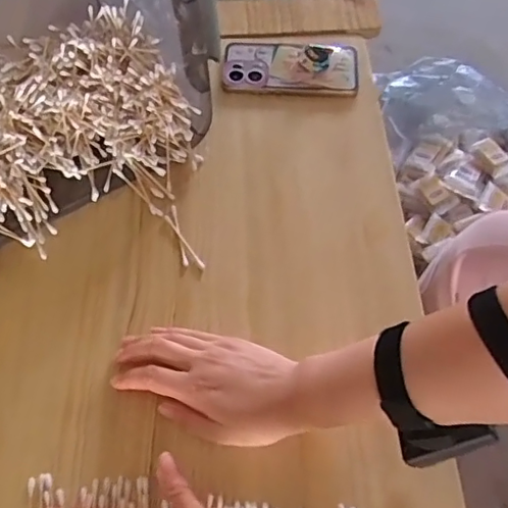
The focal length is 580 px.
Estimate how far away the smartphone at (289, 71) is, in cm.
70.7
